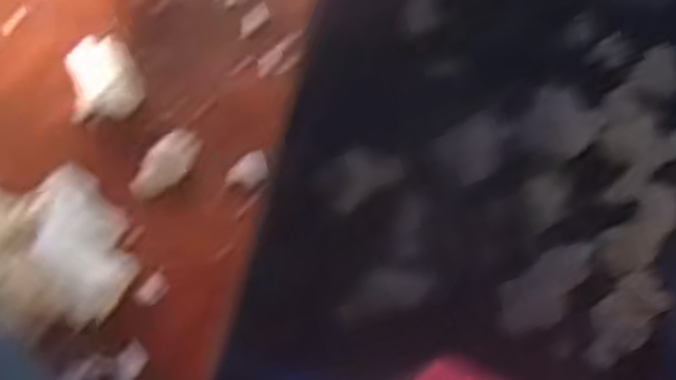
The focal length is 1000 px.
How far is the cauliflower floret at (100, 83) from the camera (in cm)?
45.8
